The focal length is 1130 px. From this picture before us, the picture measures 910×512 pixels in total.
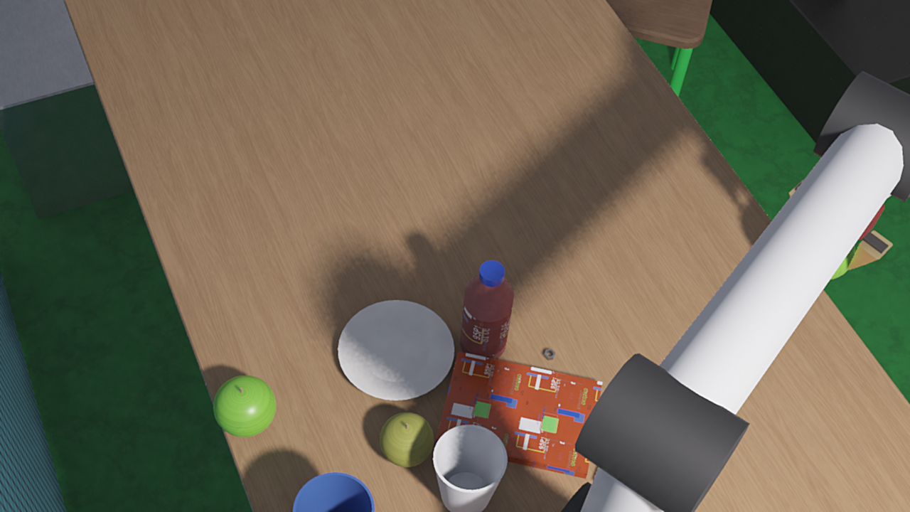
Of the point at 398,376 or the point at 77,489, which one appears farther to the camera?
the point at 77,489

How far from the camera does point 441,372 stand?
144.4 cm

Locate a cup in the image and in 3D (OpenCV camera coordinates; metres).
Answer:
[468, 467], at (0.017, 0.255, 1.369)

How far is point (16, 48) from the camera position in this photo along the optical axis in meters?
2.467

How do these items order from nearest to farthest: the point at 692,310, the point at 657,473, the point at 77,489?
the point at 657,473 < the point at 692,310 < the point at 77,489

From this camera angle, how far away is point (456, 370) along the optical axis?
1.445 metres

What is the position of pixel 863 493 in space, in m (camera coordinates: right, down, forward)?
(0.500, 0.291, 1.389)

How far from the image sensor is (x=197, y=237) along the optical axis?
156.5cm

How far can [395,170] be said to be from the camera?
1.651m

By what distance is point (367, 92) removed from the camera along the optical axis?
1737 millimetres

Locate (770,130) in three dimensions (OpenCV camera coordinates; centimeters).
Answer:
(81.9, -32.6, 294.5)

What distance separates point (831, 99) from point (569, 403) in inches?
66.51

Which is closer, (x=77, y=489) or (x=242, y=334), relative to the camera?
(x=242, y=334)

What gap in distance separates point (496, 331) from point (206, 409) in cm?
117.1

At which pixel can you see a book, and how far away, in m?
[522, 410], 1.416 m

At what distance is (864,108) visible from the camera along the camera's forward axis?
120.7cm

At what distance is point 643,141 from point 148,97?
2.453 ft

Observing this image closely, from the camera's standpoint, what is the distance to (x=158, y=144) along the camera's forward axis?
5.439ft

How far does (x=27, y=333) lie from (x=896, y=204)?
2085 mm
